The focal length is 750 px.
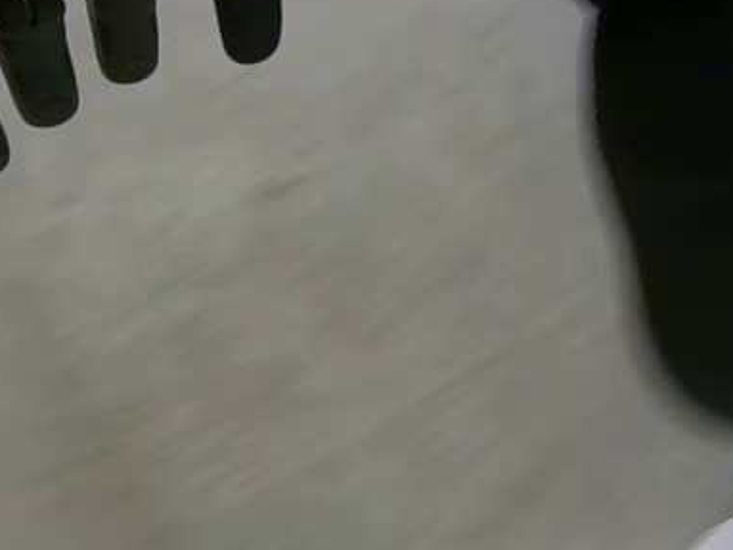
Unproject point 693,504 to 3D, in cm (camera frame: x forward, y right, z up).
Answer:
(90.5, 38.0, -27.0)

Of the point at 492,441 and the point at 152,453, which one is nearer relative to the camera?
the point at 152,453

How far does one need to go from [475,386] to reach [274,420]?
23.7 centimetres

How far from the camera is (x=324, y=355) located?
2.452ft

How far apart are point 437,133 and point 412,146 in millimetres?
44

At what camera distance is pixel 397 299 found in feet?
2.67

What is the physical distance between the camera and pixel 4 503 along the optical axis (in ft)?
1.84

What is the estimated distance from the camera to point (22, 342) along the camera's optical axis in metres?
0.61

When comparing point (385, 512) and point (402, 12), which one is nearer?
point (385, 512)

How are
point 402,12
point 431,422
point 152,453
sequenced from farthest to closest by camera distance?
point 402,12 → point 431,422 → point 152,453

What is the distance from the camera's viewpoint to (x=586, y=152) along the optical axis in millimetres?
1036

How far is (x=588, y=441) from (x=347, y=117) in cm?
45.4

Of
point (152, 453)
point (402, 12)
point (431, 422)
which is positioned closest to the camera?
point (152, 453)

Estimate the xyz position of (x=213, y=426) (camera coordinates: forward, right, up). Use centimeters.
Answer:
(66.7, -14.0, -13.8)

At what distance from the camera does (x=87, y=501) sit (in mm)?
592

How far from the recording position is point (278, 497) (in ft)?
2.21

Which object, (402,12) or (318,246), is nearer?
(318,246)

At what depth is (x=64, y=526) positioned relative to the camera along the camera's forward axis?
576 millimetres

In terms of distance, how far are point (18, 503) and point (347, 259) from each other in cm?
40.4

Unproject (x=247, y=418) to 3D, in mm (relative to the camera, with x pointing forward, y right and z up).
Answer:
(686, -111, -134)

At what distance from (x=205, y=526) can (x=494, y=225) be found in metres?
0.49

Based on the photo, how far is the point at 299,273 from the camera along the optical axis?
76.8 cm

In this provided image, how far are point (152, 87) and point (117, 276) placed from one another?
214 millimetres
